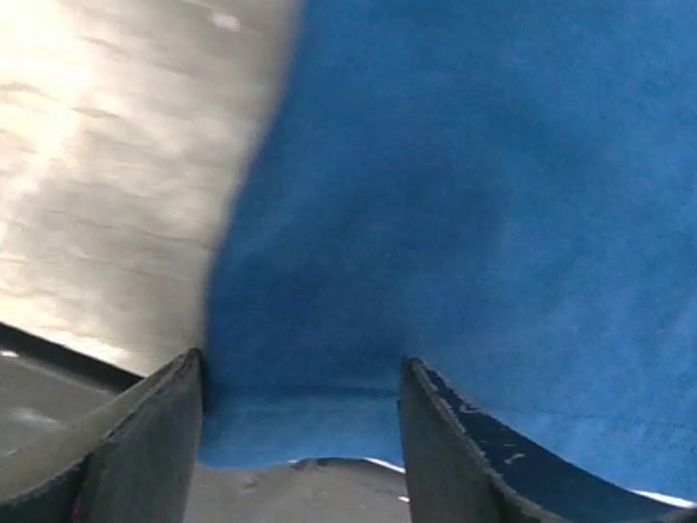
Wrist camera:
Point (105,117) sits 0.114 m from the camera.
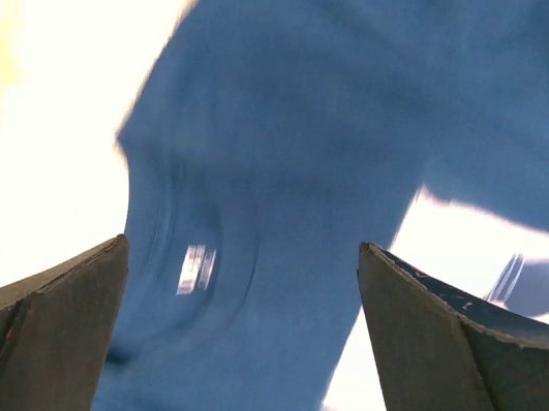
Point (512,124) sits 0.257 m from the camera.
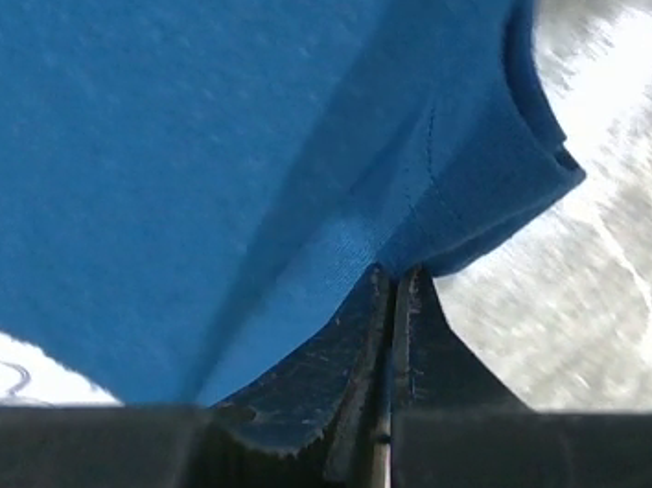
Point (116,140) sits 0.236 m from the camera.
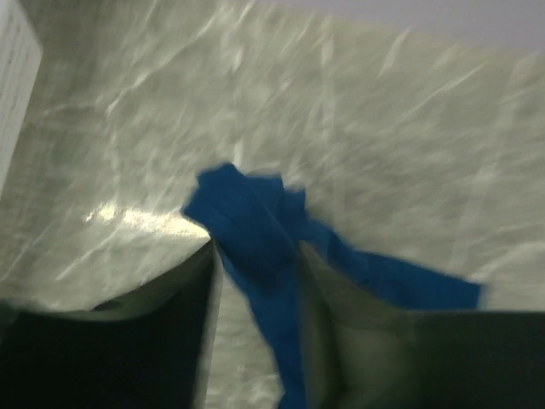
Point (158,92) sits 0.357 m from the camera.
